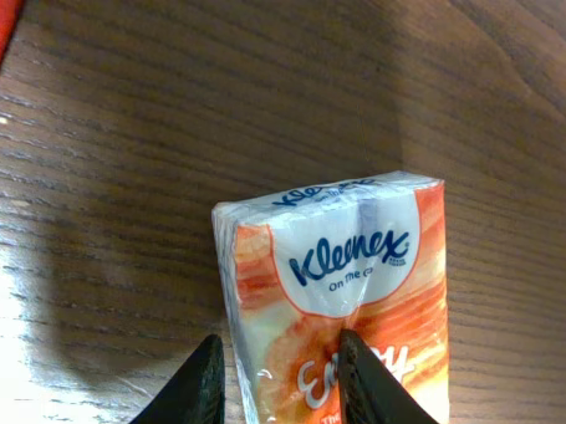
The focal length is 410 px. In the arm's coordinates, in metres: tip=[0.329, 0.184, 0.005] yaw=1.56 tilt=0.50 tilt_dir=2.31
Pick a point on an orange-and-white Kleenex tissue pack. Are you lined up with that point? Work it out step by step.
Orange-and-white Kleenex tissue pack: at (331, 249)
Where the gripper would land: (272, 370)
Error right in the image ≈ 0.009 m
Error up in the image ≈ 0.030 m
Image right, in the arm's axes = (cos(yaw), sin(yaw)) = (cos(1.56), sin(1.56)) = (0.011, 1.000)
Image up, in the arm's axes = (-sin(yaw), cos(yaw)) = (-1.000, 0.011)
Move = error right × image right + error up × image up = 0.009 × (0.011, 1.000) + 0.030 × (-1.000, 0.011) = (-0.030, 0.009) m
Goal = tip + move = (0.329, 0.184) + (-0.030, 0.009) = (0.299, 0.193) m
Length of the move = √((-0.030)² + 0.009²) = 0.031 m
Lined up (within 0.02 m)? 0.031 ≥ 0.02, so no
